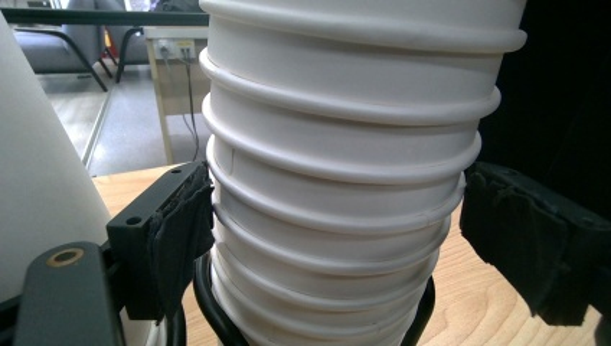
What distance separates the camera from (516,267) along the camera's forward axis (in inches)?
3.16

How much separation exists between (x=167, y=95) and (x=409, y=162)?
1586 mm

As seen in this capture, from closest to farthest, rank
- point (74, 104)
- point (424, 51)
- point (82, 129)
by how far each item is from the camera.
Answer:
point (424, 51) → point (82, 129) → point (74, 104)

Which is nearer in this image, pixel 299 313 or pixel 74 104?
pixel 299 313

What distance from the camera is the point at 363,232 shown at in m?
0.067

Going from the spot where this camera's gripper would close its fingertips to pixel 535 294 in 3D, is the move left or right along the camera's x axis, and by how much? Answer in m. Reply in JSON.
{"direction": "right", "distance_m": 0.046}

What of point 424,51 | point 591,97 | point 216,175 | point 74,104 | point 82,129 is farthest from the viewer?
point 74,104

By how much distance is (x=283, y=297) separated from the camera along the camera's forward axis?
0.255ft

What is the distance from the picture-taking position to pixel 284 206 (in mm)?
68

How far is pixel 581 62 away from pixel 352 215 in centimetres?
109.1

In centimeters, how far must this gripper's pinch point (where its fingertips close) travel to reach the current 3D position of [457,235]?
30.0

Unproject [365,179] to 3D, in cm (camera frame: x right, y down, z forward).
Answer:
(1.2, 0.1, 6.1)

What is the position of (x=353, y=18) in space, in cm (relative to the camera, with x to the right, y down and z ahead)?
(0.8, -2.5, 5.0)

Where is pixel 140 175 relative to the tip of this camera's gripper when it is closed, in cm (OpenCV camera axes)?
(-23.8, -0.5, 31.7)

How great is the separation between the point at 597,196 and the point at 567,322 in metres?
1.037

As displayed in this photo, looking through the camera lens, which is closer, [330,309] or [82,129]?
[330,309]

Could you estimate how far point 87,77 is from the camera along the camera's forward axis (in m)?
3.149

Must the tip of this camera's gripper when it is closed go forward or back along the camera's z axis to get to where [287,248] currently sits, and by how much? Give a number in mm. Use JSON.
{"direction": "back", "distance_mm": 41}

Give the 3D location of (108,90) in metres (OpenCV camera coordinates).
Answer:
(-1.818, -0.768, 2.871)

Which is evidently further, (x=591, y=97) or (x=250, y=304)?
(x=591, y=97)

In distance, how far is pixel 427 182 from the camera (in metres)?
0.068

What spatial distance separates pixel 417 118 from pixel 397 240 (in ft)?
0.097

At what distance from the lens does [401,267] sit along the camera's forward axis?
75 mm

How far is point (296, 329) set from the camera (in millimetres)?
82

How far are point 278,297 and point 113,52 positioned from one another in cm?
395.5

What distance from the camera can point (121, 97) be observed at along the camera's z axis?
2723 millimetres

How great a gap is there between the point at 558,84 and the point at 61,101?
320.7 centimetres
